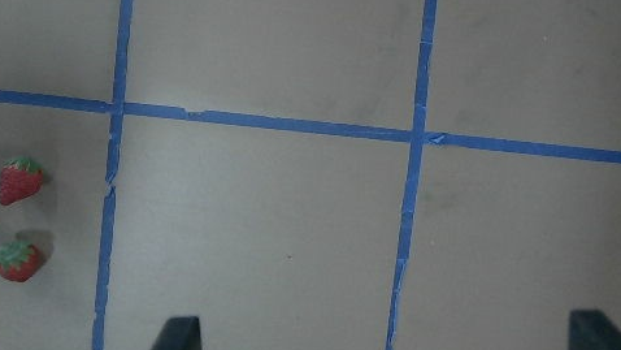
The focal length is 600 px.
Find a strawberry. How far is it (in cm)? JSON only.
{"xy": [20, 178], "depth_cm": 46.2}
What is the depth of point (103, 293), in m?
0.497
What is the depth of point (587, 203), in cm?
49.2
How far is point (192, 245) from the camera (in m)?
0.495
